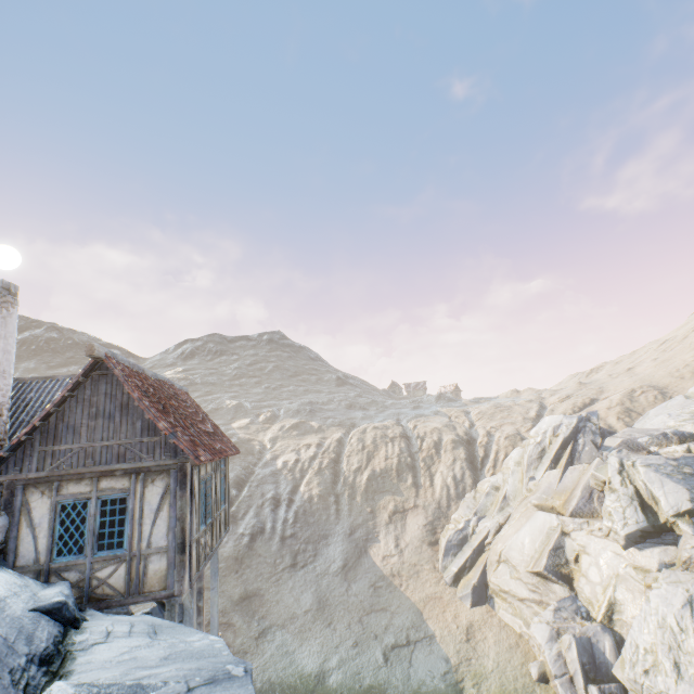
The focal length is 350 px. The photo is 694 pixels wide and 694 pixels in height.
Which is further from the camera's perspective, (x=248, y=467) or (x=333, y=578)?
(x=248, y=467)

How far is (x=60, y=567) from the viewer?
26.3 ft

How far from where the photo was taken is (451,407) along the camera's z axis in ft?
219

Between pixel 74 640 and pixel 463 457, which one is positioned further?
pixel 463 457

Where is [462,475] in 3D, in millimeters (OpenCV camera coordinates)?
(12054, 13412, 36219)

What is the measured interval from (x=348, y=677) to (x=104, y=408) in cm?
1996

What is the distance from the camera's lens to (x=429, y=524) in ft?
102

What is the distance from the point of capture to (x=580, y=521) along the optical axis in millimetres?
21516

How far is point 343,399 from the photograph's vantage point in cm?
7662

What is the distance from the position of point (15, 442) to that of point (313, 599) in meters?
23.7

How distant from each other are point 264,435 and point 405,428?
72.7ft

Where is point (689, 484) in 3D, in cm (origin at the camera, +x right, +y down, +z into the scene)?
(1807, 725, 1833)

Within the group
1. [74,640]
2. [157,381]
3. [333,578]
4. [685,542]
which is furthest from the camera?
[333,578]

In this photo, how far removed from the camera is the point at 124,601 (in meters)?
8.03

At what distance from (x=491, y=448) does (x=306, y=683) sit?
2945 centimetres

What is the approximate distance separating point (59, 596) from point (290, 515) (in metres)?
29.7

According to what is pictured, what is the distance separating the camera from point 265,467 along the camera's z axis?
4256 cm

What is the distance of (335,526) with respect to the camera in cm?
3266

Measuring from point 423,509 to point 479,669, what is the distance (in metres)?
15.5

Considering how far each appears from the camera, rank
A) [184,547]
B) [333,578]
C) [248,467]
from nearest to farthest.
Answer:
[184,547]
[333,578]
[248,467]

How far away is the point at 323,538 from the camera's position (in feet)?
103

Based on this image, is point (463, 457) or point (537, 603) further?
point (463, 457)

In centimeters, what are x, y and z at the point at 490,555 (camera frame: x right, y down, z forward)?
(1020, 1481, 2462)
